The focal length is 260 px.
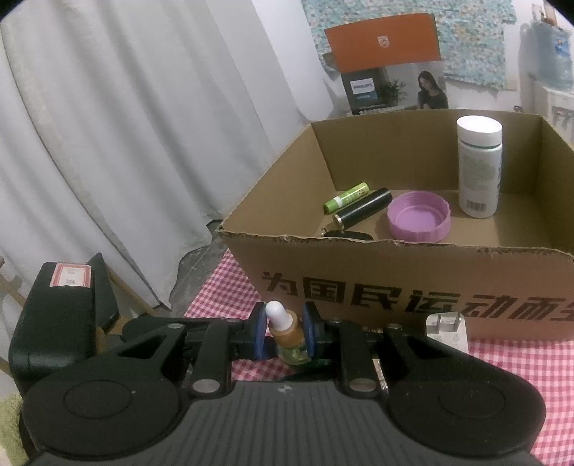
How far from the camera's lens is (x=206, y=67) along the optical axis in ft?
3.421

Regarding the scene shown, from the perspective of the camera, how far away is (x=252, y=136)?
4.434 ft

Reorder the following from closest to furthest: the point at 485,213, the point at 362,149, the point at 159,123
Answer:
the point at 485,213
the point at 362,149
the point at 159,123

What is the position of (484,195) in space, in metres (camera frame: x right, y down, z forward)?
(0.209, -0.047, 0.218)

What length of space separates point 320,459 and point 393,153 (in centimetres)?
32.4

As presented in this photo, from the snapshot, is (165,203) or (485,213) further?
(165,203)

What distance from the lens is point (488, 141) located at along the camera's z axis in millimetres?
180

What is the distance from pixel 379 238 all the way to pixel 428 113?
0.506 ft

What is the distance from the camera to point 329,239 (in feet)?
0.481

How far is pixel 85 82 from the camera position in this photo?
646 millimetres

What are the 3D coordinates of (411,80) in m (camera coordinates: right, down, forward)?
(0.511, -0.644, 0.839)

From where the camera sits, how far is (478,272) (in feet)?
0.383

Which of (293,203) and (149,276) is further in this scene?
(149,276)

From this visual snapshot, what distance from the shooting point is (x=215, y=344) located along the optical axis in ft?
0.240

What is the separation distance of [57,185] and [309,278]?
93.2cm

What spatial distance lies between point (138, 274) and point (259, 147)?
2.994ft

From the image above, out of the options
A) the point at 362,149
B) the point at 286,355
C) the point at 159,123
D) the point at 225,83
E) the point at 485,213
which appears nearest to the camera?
the point at 286,355

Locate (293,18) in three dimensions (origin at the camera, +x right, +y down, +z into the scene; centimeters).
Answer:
(5.6, -133.9, 119.7)

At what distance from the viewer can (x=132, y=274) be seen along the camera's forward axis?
932 millimetres

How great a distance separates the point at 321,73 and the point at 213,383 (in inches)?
74.65

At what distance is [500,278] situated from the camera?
0.112m

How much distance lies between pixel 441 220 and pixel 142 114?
3.592ft

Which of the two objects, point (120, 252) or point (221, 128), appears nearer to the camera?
point (120, 252)
